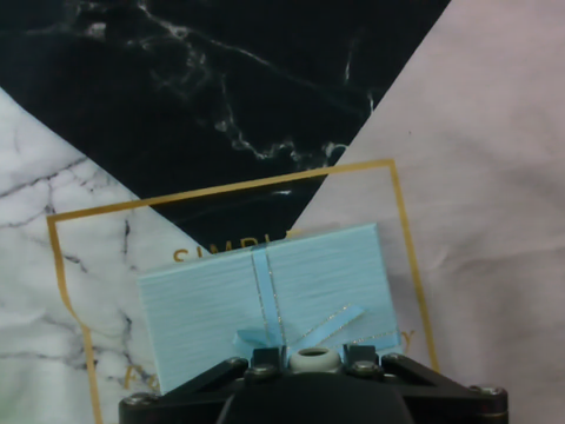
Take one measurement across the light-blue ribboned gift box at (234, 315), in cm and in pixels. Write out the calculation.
Real size ≈ 15.4 cm
Edges: (149, 331), (388, 287)
Size in pixels = sqrt((388 - 149)^2 + (331 - 287)^2) = 243 px
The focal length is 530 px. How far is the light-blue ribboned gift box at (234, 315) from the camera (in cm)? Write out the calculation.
Distance = focal length * real size / size in pixels = 530 * 15.4 / 243 = 33.6 cm
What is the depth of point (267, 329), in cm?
34.1
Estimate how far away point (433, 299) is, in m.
0.406
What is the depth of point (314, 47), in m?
0.396
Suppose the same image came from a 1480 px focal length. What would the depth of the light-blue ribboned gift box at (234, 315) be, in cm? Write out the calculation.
Distance = focal length * real size / size in pixels = 1480 * 15.4 / 243 = 93.8 cm
